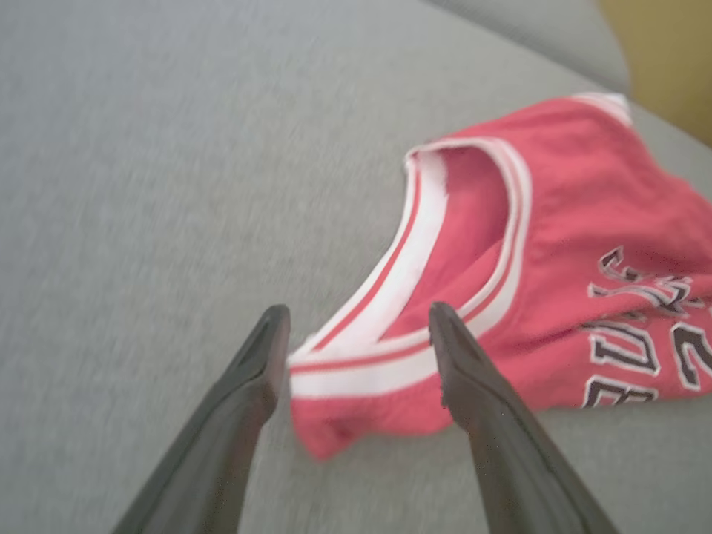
(1) Find the jersey. Give the pixel, then the depth in mm.
Solution: [416, 327], 154 mm
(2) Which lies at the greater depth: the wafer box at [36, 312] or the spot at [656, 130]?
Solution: not in the image
(3) What's the range from the camera to the spot at [222, 344]? I need it in mm.
Solution: approx. 146 mm
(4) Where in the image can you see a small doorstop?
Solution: can't see any small doorstop
(5) i need the depth for the spot at [618, 64]
I need it in mm.
Solution: approx. 627 mm
